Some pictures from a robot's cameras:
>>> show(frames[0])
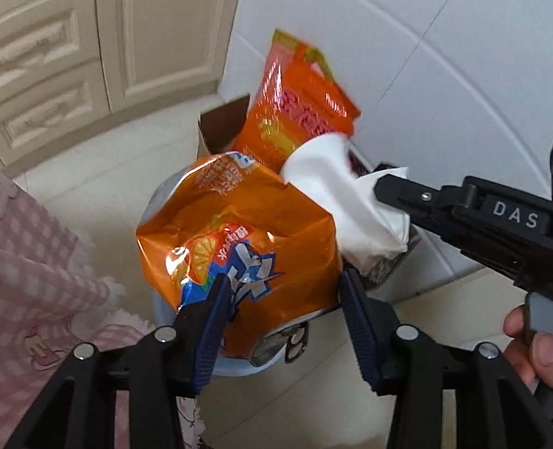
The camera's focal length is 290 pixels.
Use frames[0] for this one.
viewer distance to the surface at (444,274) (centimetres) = 58.6
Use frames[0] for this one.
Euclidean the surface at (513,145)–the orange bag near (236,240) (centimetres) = 47.3
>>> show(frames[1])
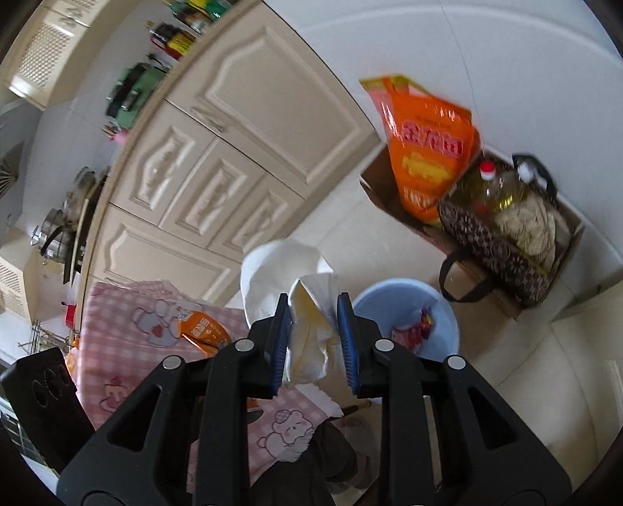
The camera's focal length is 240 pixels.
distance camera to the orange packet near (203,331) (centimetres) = 16.7
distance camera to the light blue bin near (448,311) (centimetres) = 35.9
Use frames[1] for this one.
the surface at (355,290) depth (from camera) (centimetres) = 79.6
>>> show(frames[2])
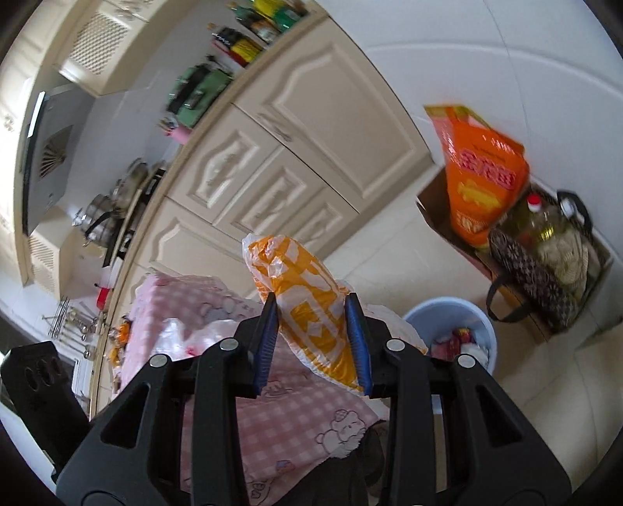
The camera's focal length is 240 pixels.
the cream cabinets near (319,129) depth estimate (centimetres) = 74.6
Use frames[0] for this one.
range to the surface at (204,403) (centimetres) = 58.1
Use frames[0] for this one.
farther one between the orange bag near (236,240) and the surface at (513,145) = surface at (513,145)
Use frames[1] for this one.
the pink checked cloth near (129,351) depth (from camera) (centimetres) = 21.5
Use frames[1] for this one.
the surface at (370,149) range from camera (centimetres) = 95.9
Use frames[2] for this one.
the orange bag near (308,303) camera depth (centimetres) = 10.7
